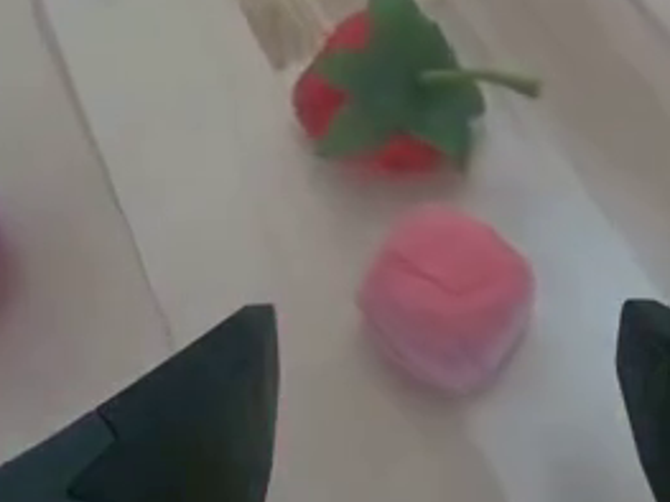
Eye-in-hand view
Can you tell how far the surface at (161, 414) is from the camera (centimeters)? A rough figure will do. 8 centimeters.
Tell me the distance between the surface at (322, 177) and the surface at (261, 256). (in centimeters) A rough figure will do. 2 centimeters.
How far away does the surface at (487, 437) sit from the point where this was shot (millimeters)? 151 millimeters.
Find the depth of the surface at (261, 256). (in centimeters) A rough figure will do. 17 centimeters.
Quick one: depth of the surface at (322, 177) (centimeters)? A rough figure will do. 18 centimeters.
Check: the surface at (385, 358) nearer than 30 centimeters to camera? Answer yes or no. Yes.
